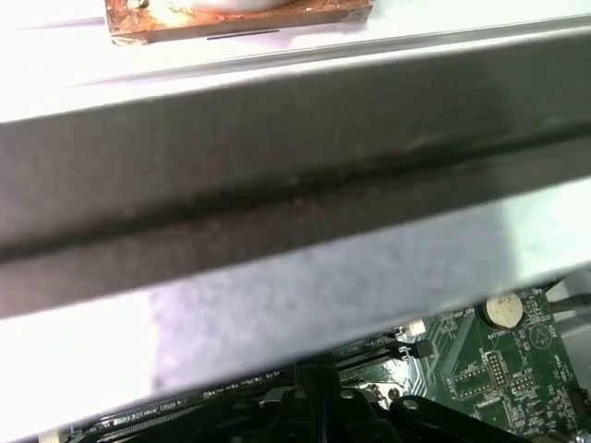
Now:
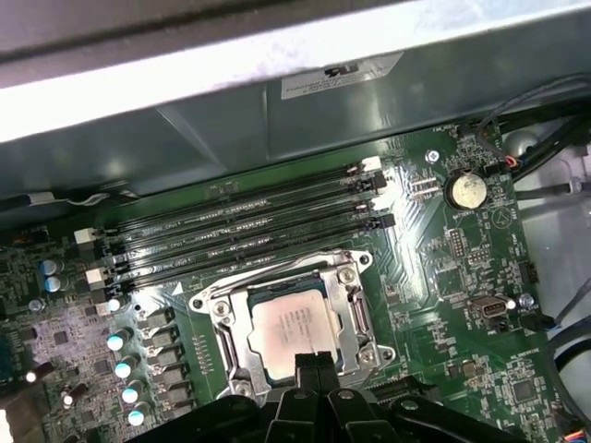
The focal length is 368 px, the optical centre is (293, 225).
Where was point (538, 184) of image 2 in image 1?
[566, 293]
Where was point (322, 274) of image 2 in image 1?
hidden
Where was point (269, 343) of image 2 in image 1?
out of view
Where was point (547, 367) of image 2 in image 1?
out of view
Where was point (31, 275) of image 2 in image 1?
out of view
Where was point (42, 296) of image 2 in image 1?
out of view
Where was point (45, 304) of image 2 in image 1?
out of view
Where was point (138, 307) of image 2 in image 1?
out of view
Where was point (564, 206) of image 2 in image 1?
out of view
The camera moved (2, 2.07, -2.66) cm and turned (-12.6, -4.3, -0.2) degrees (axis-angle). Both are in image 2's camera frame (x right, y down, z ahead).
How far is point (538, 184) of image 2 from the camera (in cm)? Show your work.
Match in image 1: (566, 293)
Lens distortion: small
With the camera's turn undone = (566, 293) rotated by (12.6, 4.3, 0.2) degrees = (606, 214)
Disparity in x = 606 − 538 = 68 px
Pixels from centre = 606 − 293 = 313 px
Depth = (focal length × move right − pixels from centre × move ahead) / disparity = (368 × 2 − 313 × (-2.66)) / 68 = (736 − (-832.58)) / 68 = 1568.58 / 68 = 23.1 cm
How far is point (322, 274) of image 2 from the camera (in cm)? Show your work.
Match in image 1: hidden, so can't triangulate
Depth ≈ 19.7 cm
